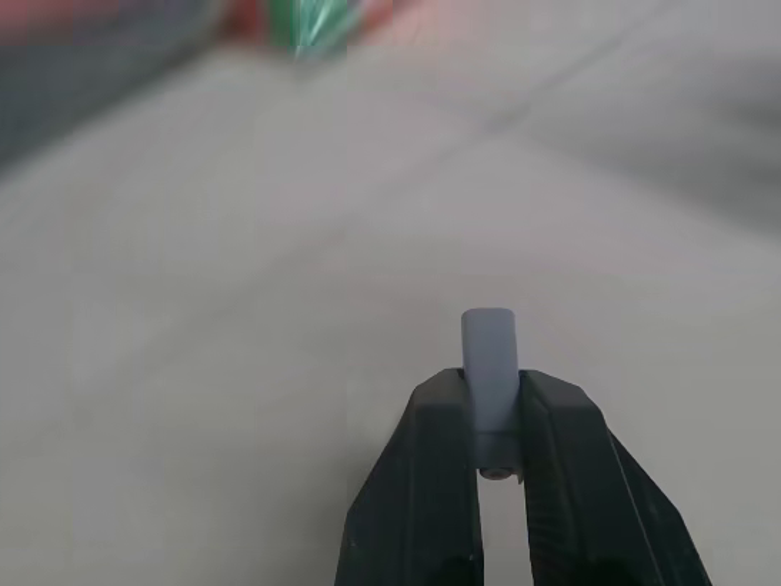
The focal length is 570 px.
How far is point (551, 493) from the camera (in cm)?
7.0
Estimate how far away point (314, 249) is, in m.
0.196
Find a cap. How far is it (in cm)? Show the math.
Location: (490, 366)
Opposite edges: (486, 307), (499, 477)
Size in pixels = sqrt((499 - 486)^2 + (477 - 307)^2) = 170 px
True size ≈ 2.8 cm
Distance from the camera = focal length * true size / size in pixels = 570 * 2.8 / 170 = 9.4 cm
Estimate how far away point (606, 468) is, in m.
0.068
